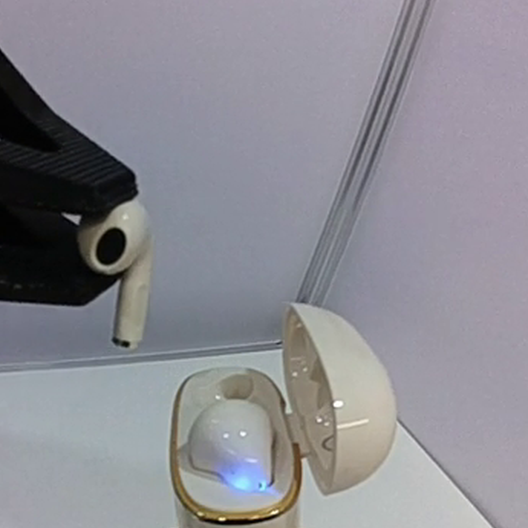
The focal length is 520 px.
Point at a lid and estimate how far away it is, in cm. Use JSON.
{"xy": [340, 391], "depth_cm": 7.9}
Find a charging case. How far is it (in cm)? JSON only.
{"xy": [340, 421], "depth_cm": 7.7}
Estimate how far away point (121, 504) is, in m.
0.47
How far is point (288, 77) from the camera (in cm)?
62.7
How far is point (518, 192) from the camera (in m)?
0.55
